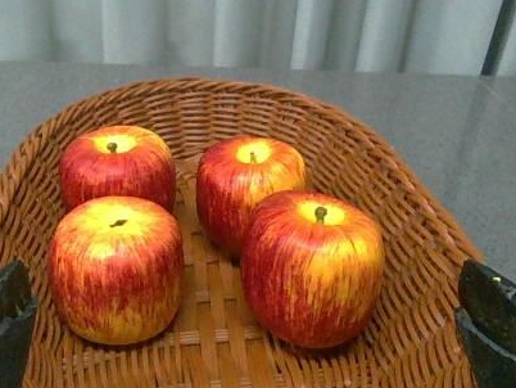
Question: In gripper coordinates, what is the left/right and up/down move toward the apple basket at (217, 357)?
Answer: Right: 0.005 m, then down: 0.141 m.

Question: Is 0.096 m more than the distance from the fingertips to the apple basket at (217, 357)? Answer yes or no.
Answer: No.

